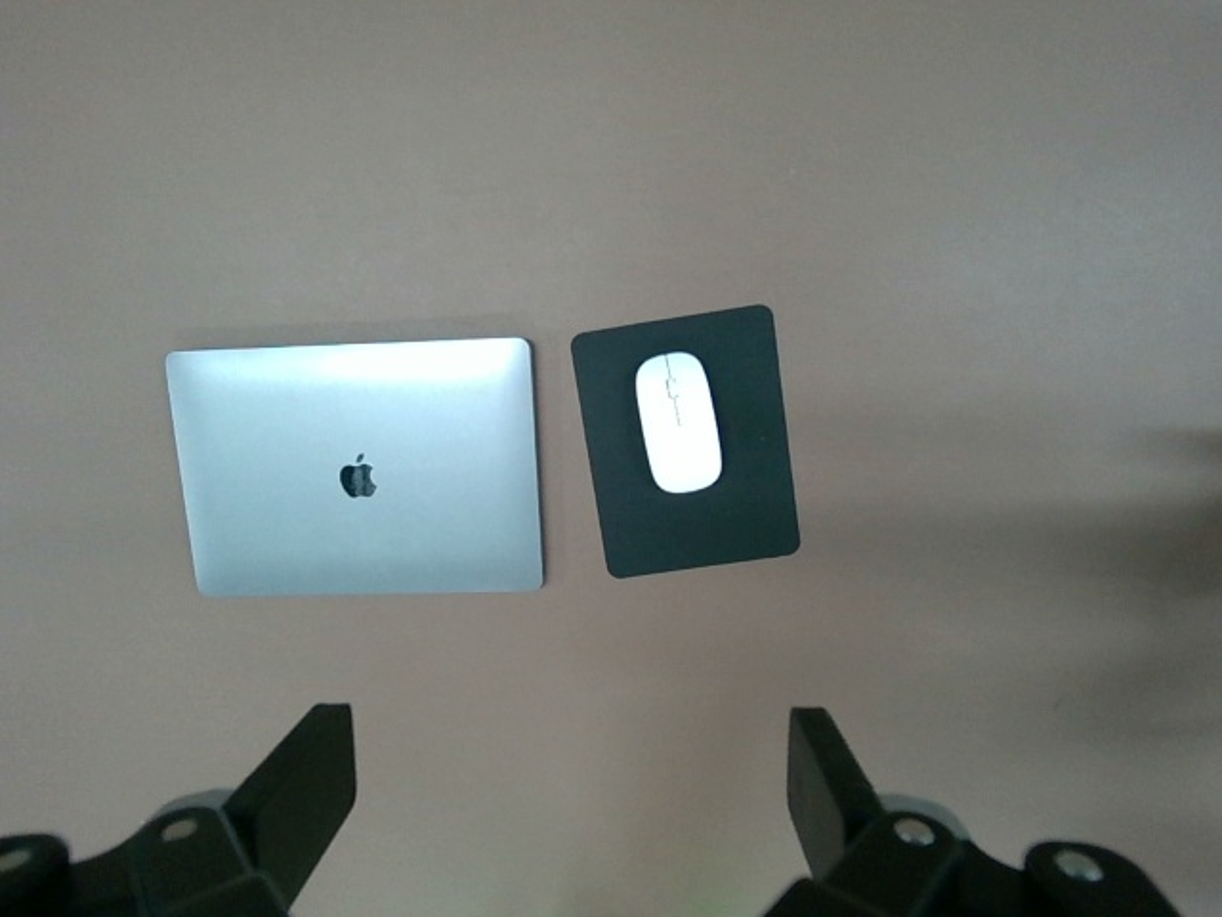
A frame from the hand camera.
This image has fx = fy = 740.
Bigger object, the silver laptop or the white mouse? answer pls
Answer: The silver laptop.
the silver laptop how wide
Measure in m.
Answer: 0.209 m.
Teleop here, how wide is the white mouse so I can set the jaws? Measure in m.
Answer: 0.059 m.
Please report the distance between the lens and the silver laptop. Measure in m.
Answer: 0.617 m.
